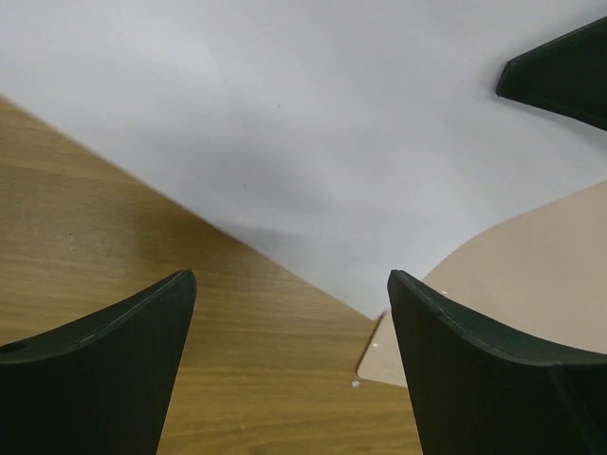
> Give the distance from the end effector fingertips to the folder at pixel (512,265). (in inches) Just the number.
6.9
